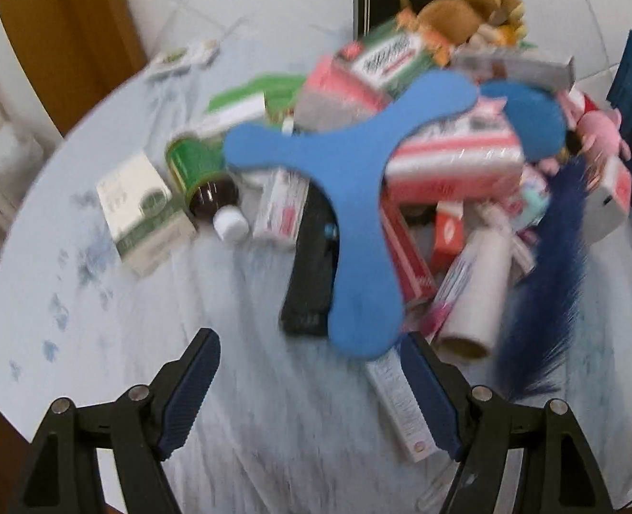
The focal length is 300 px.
What's the range from the camera to the blue three-armed boomerang near (347, 172), in m? A rough figure will do. Answer in JSON. -> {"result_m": 0.22}
What's the depth of the white-green box near (141, 215) in this frame, in m? A rough figure will do. Answer in JSON. -> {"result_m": 0.24}
What's the as-the-crow-flies distance from the black remote near (311, 268) to the round pale table near (84, 316), in m? A rough figure will do. Answer in JSON. -> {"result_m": 0.24}
distance from camera to the black remote near (311, 268), in m? A rough figure will do. Answer in JSON. -> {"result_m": 0.22}
Of the two, the white tube near (471, 297) and the green-labelled brown bottle near (208, 182), which is closest to the camera? Answer in JSON. -> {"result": "white tube"}
I want to know how far the round pale table near (84, 316) is from the camera. Use m. A rough figure will do. Answer in JSON. -> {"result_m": 0.23}
